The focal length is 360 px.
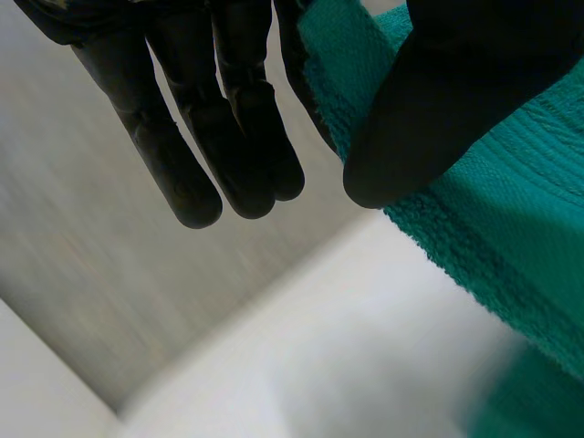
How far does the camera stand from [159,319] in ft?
1.65

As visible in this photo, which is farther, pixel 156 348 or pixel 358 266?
pixel 156 348

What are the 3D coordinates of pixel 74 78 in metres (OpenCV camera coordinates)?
(-0.280, -0.185, 0.455)

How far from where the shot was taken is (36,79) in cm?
44.7

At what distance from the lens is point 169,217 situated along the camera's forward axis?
0.49 meters

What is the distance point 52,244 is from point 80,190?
0.08 metres

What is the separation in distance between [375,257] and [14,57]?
0.51 meters

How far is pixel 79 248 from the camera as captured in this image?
474 millimetres

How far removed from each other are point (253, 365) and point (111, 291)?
237 mm

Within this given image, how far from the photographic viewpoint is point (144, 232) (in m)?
0.49

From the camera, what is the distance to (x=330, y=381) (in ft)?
0.93

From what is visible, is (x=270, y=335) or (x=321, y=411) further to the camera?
(x=270, y=335)

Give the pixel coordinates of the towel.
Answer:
(511, 229)

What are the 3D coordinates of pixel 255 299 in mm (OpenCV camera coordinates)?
(-55, 114, 526)

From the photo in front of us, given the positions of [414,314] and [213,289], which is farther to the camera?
[213,289]

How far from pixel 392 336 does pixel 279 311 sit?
0.20 meters

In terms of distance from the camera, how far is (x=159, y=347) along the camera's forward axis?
19.89 inches

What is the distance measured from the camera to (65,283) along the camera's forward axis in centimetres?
47.4
